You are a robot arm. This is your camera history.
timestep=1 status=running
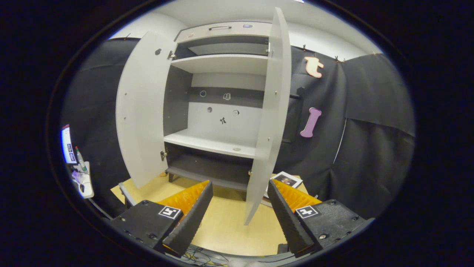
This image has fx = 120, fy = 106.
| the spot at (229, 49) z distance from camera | 524 mm. |
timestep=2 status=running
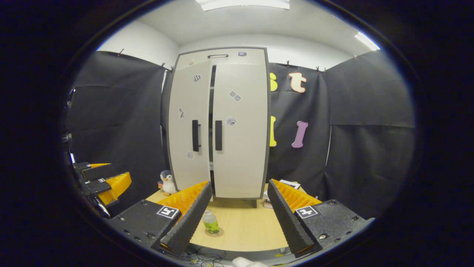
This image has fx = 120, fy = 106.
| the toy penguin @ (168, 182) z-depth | 664 mm. |
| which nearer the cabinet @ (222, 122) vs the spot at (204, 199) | The spot at (204, 199). |
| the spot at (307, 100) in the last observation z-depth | 979 mm. |
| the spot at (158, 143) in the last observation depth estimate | 1075 mm. |
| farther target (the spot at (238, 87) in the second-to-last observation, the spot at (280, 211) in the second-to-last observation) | The spot at (238, 87) in the second-to-last observation. |
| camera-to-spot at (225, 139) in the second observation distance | 522 mm. |
